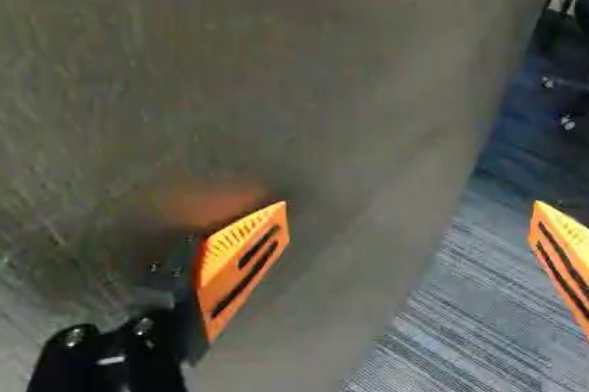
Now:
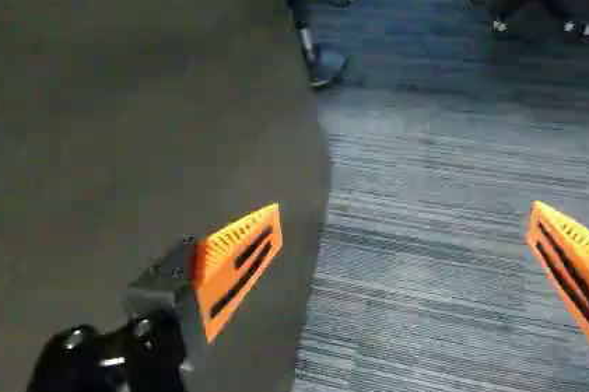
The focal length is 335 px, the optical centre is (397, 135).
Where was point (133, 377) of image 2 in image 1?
on the gripper
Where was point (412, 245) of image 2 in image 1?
[411, 350]
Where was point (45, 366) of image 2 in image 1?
on the gripper
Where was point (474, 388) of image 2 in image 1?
out of view
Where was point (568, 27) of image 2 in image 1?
out of view
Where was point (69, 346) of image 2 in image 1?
on the gripper
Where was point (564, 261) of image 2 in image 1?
on the gripper
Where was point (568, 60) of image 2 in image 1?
out of view
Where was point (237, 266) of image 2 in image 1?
on the gripper
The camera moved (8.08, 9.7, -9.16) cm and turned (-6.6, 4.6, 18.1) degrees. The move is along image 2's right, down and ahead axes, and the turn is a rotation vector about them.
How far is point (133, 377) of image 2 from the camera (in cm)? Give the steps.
Match in image 1: it moves with the camera, so can't triangulate
Depth ≈ 9.0 cm
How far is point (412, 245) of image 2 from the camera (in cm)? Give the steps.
Match in image 1: (411, 350)
Lens distortion: small
With the camera's turn undone = (411, 350) rotated by (6.6, -4.6, -18.1) degrees = (440, 289)
Parallax in y = 289 - 245 = 44 px
Pixels from centre = 289 - 135 = 154 px
Depth = (focal length * move down - pixels from centre * move ahead) / parallax = (335 * 9.7 - 154 * (-9.16)) / 44 = (3249.5 - (-1410.64)) / 44 = 4660.14 / 44 = 105.9 cm
